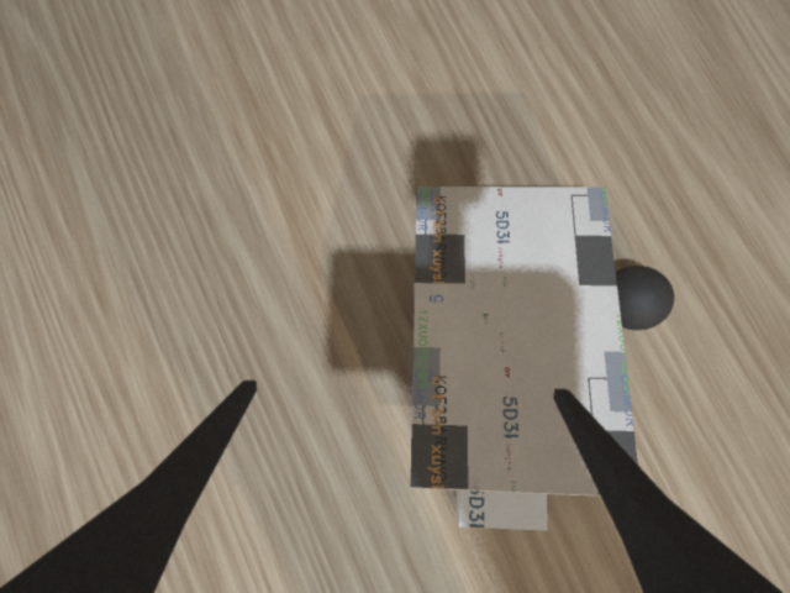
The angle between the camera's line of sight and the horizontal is 82 deg.
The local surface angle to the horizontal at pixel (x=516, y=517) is 0 deg.
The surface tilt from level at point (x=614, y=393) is 9 deg.
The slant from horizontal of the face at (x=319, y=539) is 0 deg.
